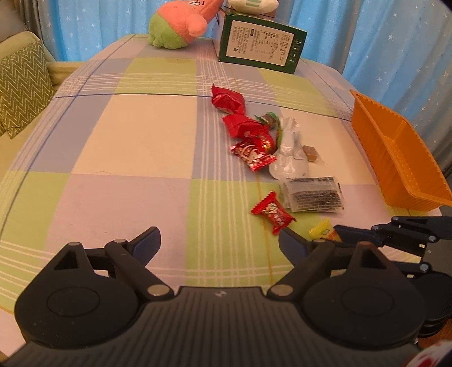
- 3D distance between the red candy at x=229, y=101 and the green box at x=258, y=41 (cm): 24.5
- the green box camera depth (cm): 40.9
